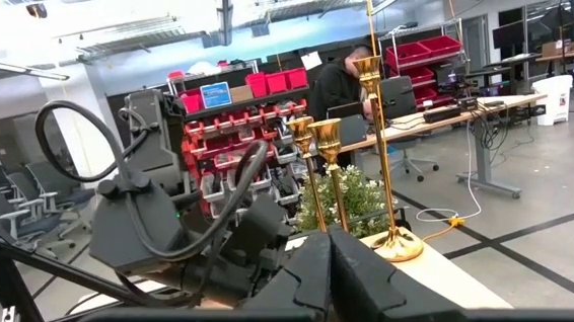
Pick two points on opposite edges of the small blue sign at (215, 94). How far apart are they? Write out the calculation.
Actual span ≈ 19.7 cm
Endpoints: (200, 98), (229, 92)
Span in pixels = √((229 - 200)² + (98 - 92)²) = 30 px
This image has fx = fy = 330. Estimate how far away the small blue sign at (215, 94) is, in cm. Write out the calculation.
Depth = focal length · actual span / span in pixels = 330 · 19.7 / 30 = 216.7 cm
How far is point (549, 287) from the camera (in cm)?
172.3
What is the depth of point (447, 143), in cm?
480.4
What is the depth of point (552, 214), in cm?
241.2
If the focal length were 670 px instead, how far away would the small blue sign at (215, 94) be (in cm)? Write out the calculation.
Depth = focal length · actual span / span in pixels = 670 · 19.7 / 30 = 440.0 cm
